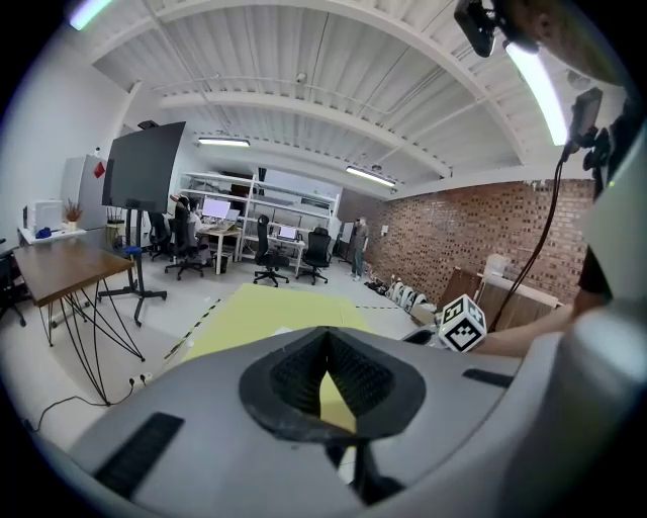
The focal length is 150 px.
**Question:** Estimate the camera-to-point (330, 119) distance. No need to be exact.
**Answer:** Depth: 1.7 m.

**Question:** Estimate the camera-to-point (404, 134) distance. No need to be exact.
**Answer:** Depth: 1.9 m.

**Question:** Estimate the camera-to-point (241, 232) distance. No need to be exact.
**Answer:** Depth: 2.9 m.

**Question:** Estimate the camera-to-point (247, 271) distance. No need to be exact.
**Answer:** Depth: 2.8 m.

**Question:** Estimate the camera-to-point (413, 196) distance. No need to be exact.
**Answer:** Depth: 3.3 m.

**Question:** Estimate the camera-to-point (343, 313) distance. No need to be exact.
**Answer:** Depth: 0.7 m.

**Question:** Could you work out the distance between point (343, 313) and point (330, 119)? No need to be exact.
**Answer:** Roughly 2.4 m.

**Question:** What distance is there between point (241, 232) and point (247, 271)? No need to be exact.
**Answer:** About 0.9 m, straight-line.

